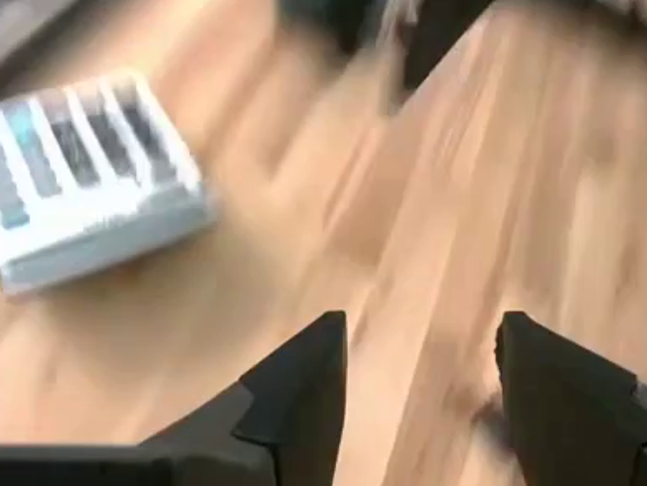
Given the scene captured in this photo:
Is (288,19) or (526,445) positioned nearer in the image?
(526,445)

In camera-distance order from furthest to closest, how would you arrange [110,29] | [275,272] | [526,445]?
[110,29] → [275,272] → [526,445]

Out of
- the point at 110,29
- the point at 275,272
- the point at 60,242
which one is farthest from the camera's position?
the point at 110,29

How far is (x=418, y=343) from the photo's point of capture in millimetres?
348

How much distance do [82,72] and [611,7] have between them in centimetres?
52.4

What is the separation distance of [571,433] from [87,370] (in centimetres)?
29.6

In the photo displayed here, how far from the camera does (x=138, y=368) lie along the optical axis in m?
0.317

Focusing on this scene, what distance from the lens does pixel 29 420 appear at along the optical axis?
29.6 cm

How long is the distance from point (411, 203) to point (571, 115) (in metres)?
0.202

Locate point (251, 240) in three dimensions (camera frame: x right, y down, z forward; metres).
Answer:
(-0.046, -0.002, 0.367)

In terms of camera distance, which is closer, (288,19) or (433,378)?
(433,378)

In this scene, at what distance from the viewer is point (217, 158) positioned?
39.6 cm

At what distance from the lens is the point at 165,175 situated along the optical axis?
1.148 feet

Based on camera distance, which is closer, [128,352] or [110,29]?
[128,352]

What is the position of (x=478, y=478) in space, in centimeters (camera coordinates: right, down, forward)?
(9.2, 14.0, 31.1)

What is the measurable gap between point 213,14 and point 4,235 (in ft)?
0.848

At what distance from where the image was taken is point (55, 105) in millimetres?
382

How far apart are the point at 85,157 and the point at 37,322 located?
4.12 inches

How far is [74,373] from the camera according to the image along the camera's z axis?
1.018 feet

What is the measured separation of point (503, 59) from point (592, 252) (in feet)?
0.696

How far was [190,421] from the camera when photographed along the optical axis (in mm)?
66

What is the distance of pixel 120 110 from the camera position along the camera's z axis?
1.249ft

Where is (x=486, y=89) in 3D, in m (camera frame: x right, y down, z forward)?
(0.149, -0.140, 0.479)
